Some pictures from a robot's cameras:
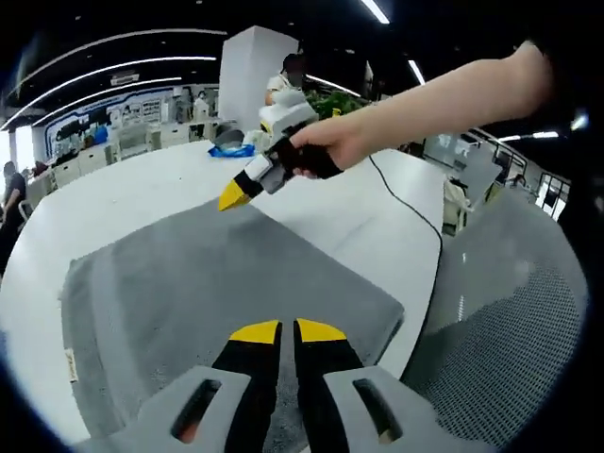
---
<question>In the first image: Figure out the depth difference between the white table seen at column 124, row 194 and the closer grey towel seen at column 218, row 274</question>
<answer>15.3 cm.</answer>
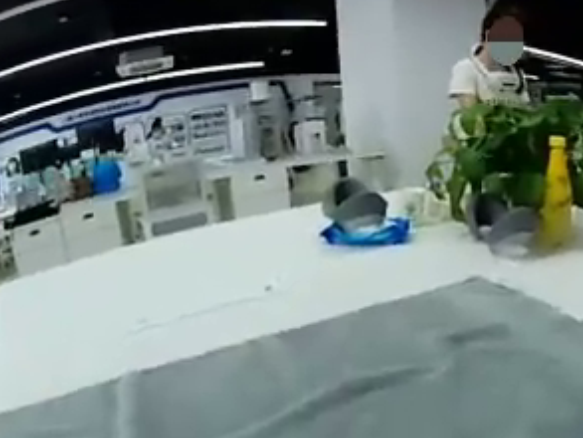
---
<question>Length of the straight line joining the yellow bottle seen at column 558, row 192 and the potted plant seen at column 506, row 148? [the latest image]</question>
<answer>12.9 cm.</answer>
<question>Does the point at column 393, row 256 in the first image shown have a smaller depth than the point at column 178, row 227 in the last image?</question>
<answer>Yes.</answer>
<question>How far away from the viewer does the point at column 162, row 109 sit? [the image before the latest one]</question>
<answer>260.6 cm.</answer>
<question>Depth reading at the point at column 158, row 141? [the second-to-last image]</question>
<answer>196.3 cm.</answer>
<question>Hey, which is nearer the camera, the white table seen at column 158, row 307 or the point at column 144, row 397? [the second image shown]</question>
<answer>The point at column 144, row 397.</answer>
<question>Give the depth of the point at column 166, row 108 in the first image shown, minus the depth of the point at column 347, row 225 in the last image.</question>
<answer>168.0 cm.</answer>
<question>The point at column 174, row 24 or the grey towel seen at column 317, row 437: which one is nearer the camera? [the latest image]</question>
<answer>The grey towel seen at column 317, row 437.</answer>
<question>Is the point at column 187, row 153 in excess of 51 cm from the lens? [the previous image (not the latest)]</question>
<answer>Yes.</answer>
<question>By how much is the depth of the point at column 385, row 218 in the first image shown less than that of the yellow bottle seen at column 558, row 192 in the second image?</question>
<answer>27.0 cm.</answer>
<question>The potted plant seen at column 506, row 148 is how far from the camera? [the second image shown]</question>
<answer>71.5 cm.</answer>
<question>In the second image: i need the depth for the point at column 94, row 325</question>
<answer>60.7 cm.</answer>
